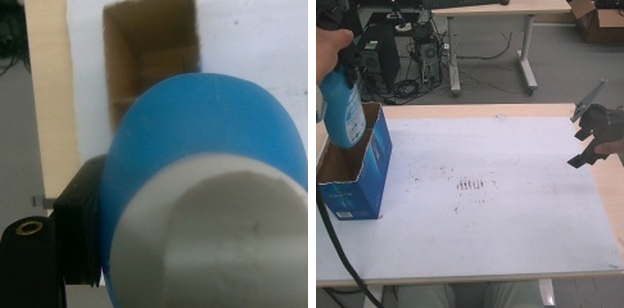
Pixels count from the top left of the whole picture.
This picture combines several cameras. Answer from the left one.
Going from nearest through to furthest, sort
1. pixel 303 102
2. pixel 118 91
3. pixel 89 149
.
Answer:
pixel 118 91 → pixel 303 102 → pixel 89 149

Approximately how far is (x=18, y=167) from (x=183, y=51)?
1064 millimetres

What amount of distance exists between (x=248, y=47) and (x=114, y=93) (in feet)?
0.768

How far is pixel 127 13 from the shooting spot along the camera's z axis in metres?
0.312

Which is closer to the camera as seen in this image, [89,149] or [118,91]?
[118,91]

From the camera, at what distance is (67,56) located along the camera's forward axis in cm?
49.7

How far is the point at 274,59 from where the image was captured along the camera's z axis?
1.350ft

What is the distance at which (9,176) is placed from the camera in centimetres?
126.5

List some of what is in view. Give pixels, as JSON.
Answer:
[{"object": "blue bottle", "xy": [205, 143]}]

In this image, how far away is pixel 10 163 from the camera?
1.259 metres

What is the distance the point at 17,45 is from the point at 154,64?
998 mm

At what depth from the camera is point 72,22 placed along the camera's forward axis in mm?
485

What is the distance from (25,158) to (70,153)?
2.766ft

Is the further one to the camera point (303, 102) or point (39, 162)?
point (39, 162)

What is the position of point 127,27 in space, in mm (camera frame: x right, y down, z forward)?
(-32, -154, 340)

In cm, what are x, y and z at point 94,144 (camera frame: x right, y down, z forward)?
(-10.4, -1.7, 49.0)

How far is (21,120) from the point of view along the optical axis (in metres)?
1.233

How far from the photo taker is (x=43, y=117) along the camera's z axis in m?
0.516
